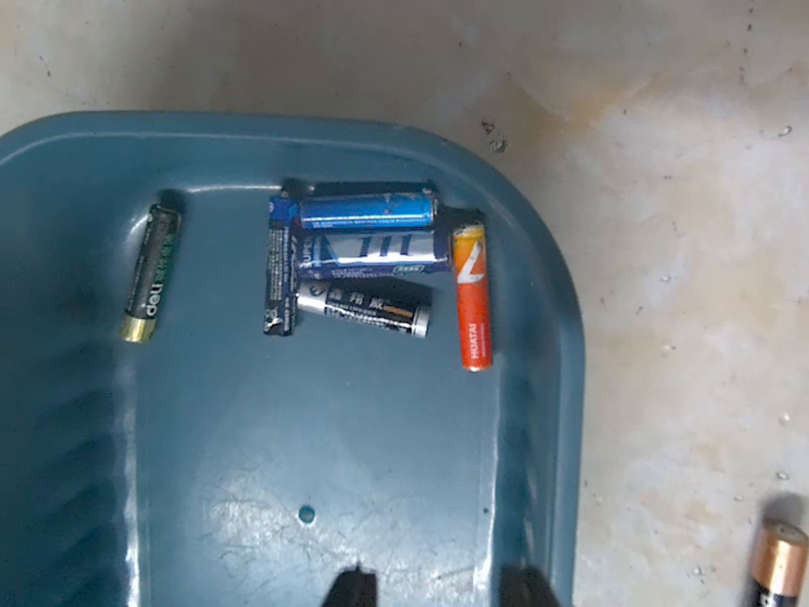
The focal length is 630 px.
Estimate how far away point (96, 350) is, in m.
0.211
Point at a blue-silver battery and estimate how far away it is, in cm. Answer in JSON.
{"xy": [369, 209], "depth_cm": 19.5}
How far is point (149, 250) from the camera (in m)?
0.205
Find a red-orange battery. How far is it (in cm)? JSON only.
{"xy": [469, 237], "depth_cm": 19.3}
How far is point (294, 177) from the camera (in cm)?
20.5
